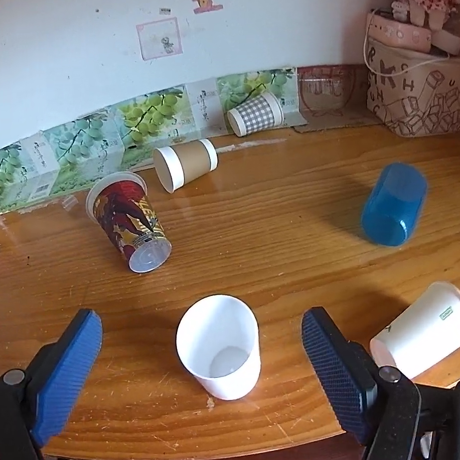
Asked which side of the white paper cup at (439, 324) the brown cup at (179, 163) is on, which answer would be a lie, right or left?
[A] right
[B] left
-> A
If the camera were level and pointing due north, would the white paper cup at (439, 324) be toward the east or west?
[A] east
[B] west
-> A
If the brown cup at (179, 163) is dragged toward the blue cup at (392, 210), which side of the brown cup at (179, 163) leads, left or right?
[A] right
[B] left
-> A
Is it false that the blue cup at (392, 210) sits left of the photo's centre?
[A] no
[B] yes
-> B
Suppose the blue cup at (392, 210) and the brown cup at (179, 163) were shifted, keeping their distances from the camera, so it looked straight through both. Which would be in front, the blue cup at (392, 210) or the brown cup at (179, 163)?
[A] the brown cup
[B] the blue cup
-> B
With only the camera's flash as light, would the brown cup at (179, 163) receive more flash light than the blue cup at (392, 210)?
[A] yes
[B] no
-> B
